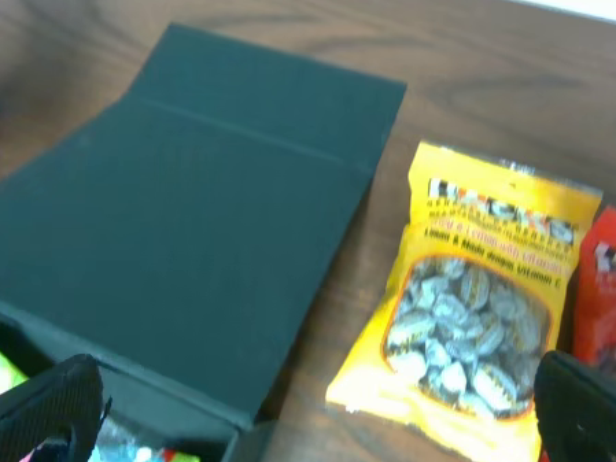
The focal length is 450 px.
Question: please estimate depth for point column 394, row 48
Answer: 0.339 m.

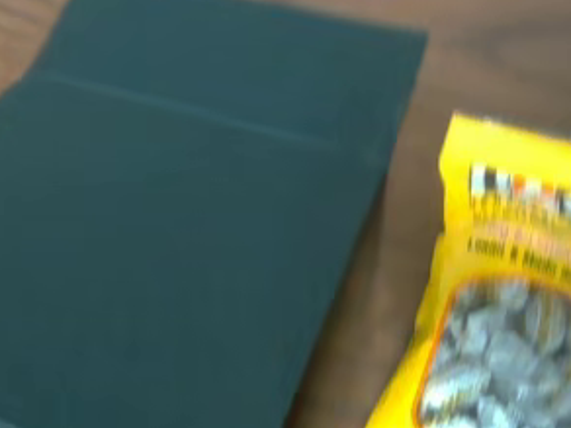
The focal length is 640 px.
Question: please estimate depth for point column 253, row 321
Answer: 0.228 m.

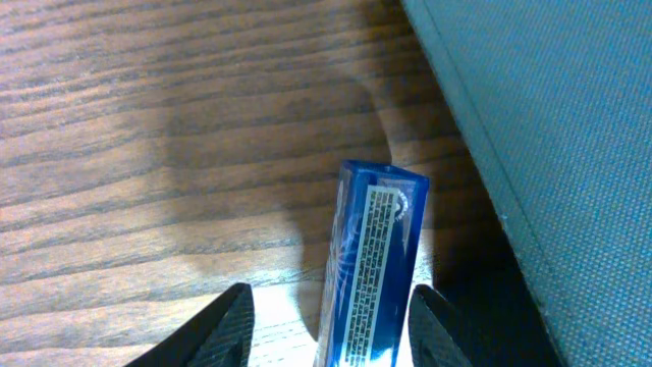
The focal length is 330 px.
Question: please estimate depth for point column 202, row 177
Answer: 0.120 m.

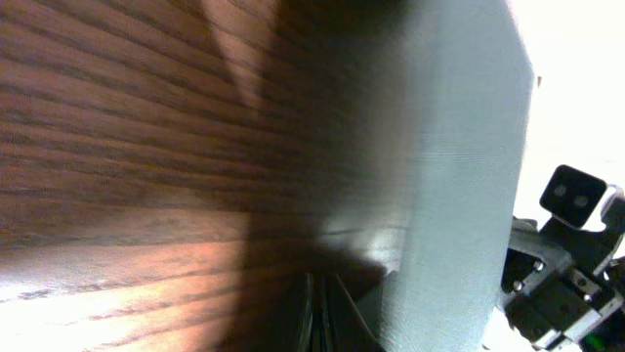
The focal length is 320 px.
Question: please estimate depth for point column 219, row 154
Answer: 0.101 m.

